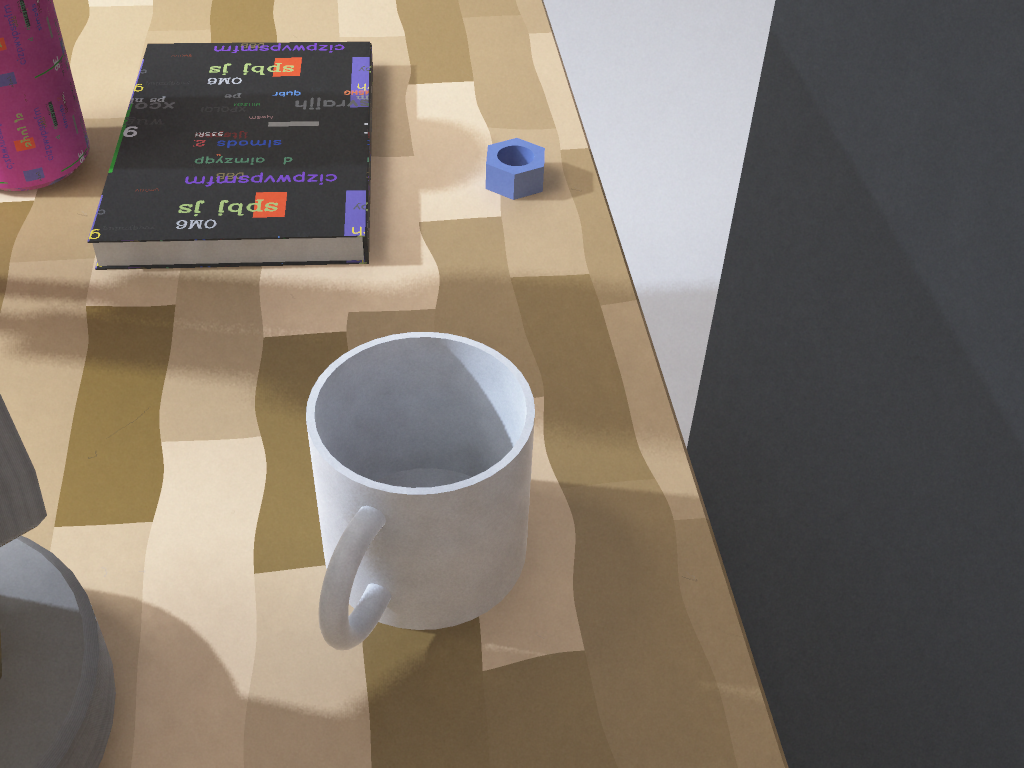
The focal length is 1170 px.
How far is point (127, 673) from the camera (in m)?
0.427
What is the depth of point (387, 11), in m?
0.803
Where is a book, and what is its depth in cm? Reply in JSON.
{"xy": [241, 158], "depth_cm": 63.6}
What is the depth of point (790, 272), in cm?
114.2
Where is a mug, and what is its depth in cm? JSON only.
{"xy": [419, 440], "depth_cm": 48.5}
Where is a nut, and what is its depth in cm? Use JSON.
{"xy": [515, 168], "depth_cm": 64.0}
